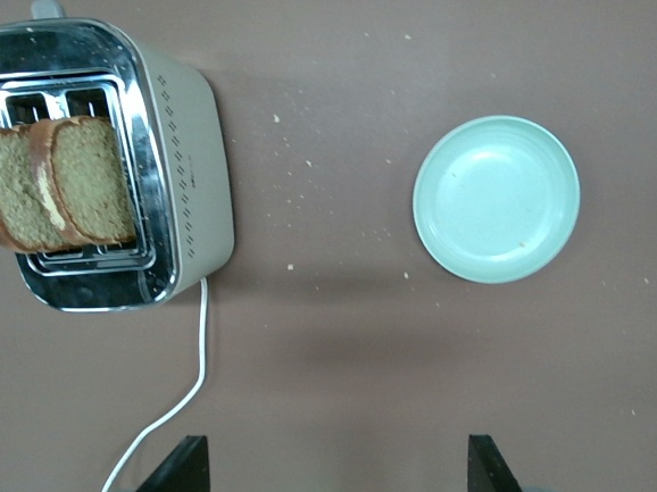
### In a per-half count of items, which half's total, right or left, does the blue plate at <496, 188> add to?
right

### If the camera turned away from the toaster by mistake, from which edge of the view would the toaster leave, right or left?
left

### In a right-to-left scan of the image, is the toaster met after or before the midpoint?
after

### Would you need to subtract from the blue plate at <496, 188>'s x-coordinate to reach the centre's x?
yes

